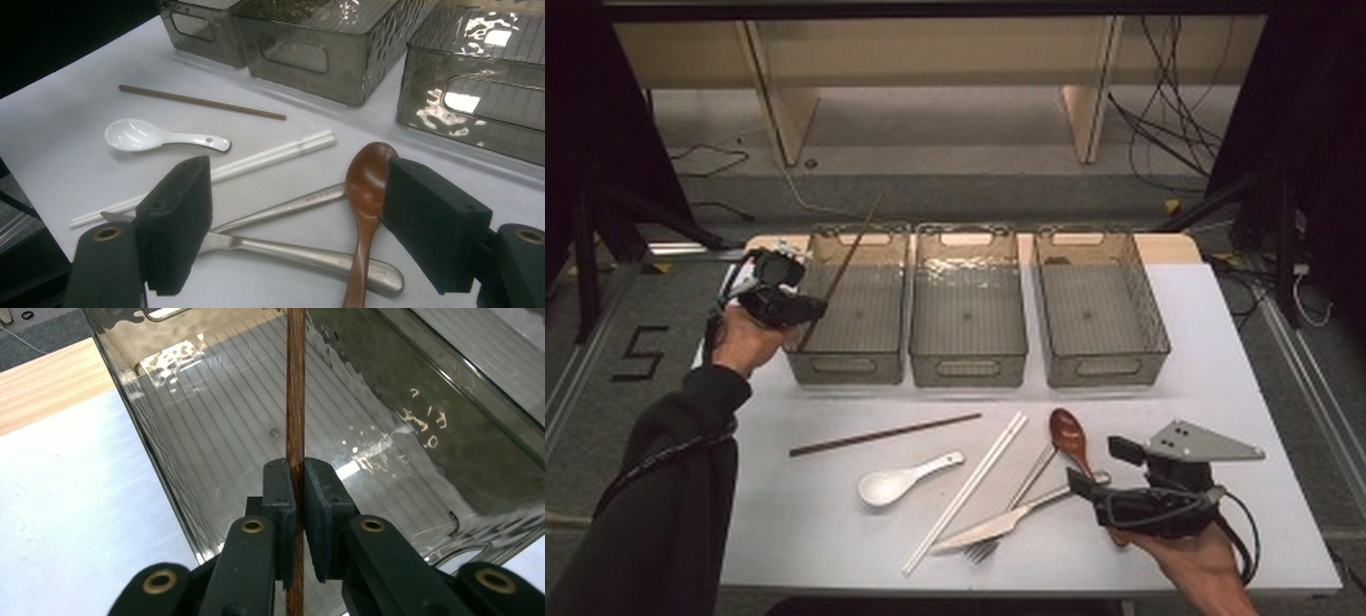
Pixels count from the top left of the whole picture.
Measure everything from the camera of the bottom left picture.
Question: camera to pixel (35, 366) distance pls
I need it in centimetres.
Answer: 27.4 cm

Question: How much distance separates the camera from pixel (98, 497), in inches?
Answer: 7.9 in

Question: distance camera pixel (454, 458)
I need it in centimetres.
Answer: 17.7 cm

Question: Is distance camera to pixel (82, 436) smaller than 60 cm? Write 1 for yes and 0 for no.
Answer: 1

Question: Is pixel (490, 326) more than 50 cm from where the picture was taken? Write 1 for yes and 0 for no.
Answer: 0

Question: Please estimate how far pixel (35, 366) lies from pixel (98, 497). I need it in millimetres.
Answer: 177 mm

